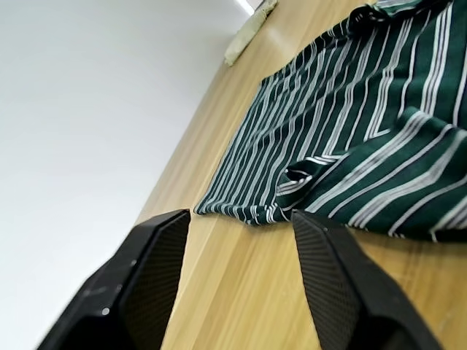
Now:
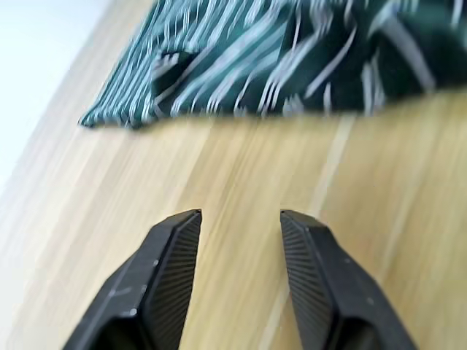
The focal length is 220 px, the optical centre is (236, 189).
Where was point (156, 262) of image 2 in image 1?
on the gripper
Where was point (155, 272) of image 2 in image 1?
on the gripper
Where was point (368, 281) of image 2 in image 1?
on the gripper
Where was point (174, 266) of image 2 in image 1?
on the gripper
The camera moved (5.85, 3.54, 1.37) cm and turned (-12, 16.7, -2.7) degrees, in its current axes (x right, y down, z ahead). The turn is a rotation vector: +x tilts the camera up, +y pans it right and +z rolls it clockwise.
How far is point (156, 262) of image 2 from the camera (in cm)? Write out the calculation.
In image 1: it moves with the camera, so can't triangulate
Depth by eye ≈ 6.0 cm
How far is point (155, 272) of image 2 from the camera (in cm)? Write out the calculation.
In image 1: it moves with the camera, so can't triangulate
Depth by eye ≈ 5.8 cm
